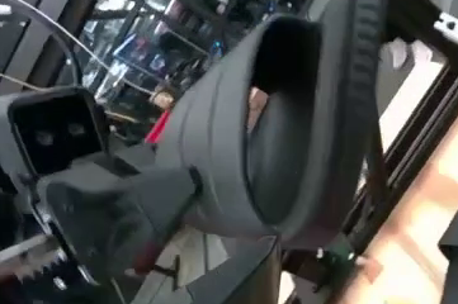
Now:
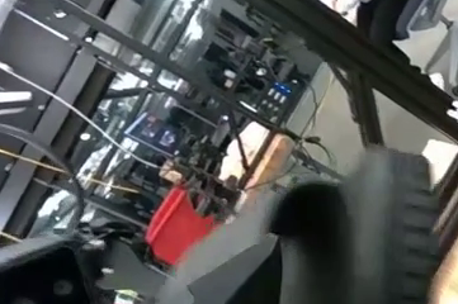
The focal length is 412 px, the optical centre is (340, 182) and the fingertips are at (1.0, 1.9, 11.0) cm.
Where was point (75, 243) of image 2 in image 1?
[86, 92]
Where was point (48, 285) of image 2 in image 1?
[64, 125]
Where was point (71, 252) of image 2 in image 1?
[83, 99]
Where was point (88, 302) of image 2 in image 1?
[98, 143]
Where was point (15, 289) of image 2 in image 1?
[37, 124]
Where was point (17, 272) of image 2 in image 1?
[38, 108]
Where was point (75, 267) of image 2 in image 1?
[87, 112]
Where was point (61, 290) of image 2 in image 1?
[75, 131]
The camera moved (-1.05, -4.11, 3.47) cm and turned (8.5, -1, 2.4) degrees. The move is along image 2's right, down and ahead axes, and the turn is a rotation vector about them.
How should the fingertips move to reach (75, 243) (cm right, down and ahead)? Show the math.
Same point in image 1: (86, 92)
Lens distortion: small
With the camera's turn undone = (86, 92) rotated by (-8.5, 1, -2.4) degrees = (98, 165)
Parallax in y = 165 - 243 = -78 px
Pixels from centre = 165 - 182 = -17 px
Depth = (focal length * move down - pixels from centre * move ahead) / parallax = (412 * (-4.11) - (-17) * 3.47) / (-78) = (-1693.32 - (-58.99)) / (-78) = -1634.33 / (-78) = 21.0 cm
Right of the camera ≈ -13.7 cm
Down from the camera ≈ 3.1 cm
Offset = (right, down, depth) - fingertips = (-13.7, 3.1, 21.0) - (1.0, 1.9, 11.0) = (-14.7, 1.2, 10.0) cm
Would the fingertips close on that exact spot? no
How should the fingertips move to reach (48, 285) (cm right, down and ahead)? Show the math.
Same point in image 1: (64, 125)
Lens distortion: small
With the camera's turn undone = (64, 125) rotated by (-8.5, 1, -2.4) degrees = (75, 198)
Parallax in y = 198 - 285 = -87 px
Pixels from centre = 198 - 182 = 16 px
Depth = (focal length * move down - pixels from centre * move ahead) / parallax = (412 * (-4.11) - 16 * 3.47) / (-87) = (-1693.32 - 55.52) / (-87) = -1748.84 / (-87) = 20.1 cm
Right of the camera ≈ -14.4 cm
Down from the camera ≈ 5.1 cm
Offset = (right, down, depth) - fingertips = (-14.4, 5.1, 20.1) - (1.0, 1.9, 11.0) = (-15.4, 3.2, 9.1) cm
Would the fingertips close on that exact spot? no
